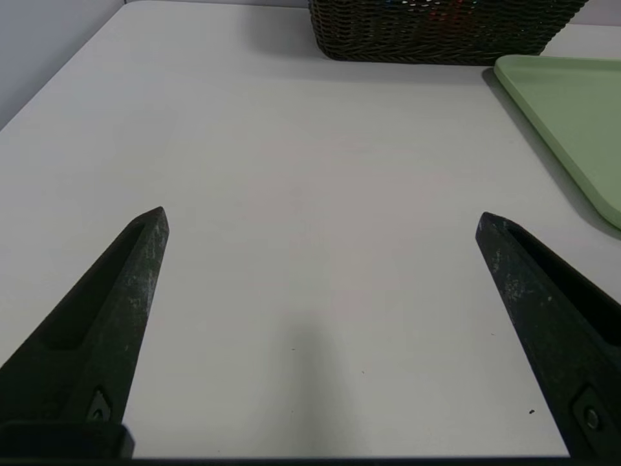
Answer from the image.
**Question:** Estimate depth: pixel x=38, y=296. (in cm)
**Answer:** 20 centimeters

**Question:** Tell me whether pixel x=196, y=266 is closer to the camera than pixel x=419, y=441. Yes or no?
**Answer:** no

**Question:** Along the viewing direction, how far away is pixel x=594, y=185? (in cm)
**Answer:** 28 centimeters

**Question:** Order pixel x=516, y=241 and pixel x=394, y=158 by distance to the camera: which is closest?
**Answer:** pixel x=516, y=241

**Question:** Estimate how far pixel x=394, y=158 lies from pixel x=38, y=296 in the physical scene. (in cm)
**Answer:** 25 centimeters

